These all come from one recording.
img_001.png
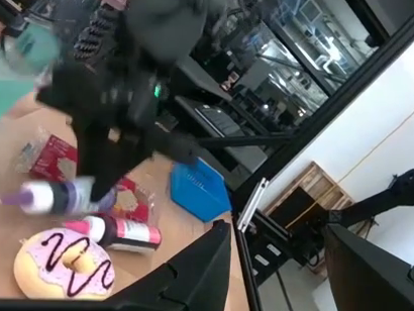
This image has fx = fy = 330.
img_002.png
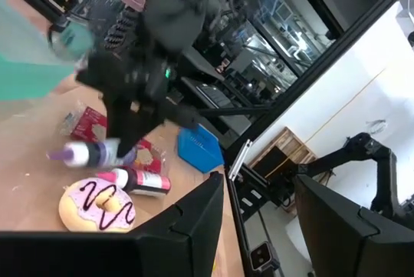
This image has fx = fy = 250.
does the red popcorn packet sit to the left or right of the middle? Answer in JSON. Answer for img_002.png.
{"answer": "left"}
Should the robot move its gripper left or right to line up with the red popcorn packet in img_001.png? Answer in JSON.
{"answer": "left"}
